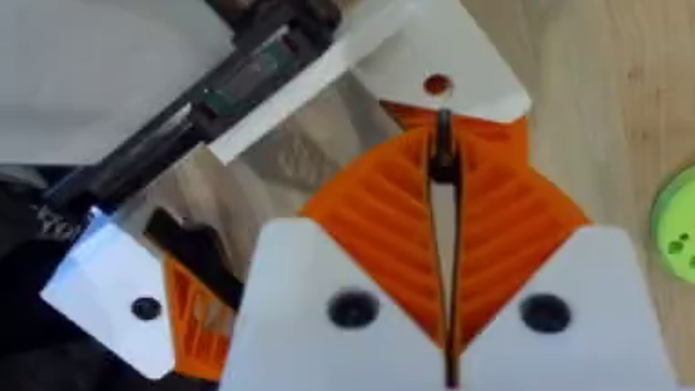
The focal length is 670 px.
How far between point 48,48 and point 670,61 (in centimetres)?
34.3

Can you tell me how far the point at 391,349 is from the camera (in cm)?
13.4

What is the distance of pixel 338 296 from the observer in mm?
146

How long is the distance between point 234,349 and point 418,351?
0.036m

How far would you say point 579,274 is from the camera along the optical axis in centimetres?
14.6

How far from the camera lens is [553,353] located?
13.0 centimetres

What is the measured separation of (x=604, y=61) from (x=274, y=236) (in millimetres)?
288

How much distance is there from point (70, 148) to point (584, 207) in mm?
331

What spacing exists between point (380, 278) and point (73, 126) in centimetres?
8.7

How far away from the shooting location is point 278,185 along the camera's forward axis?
17.33 inches

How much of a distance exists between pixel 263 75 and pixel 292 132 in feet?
0.737

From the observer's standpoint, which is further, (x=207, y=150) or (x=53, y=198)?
(x=207, y=150)

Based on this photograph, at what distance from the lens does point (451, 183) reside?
0.181 metres

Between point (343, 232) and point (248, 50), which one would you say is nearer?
point (343, 232)

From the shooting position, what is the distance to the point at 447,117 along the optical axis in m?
0.184

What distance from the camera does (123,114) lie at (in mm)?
188

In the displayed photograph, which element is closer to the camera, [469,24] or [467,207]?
[467,207]

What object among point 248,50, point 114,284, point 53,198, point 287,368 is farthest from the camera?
point 114,284

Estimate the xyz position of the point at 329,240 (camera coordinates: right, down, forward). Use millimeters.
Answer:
(-4, 10, 158)

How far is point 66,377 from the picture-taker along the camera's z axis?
71.84 inches

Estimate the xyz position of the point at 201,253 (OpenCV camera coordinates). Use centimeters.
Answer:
(-5.6, 2.2, 27.3)

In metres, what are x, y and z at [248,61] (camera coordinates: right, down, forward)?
(-0.028, -0.039, 0.194)

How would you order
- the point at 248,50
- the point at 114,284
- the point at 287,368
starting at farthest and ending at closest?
1. the point at 114,284
2. the point at 248,50
3. the point at 287,368
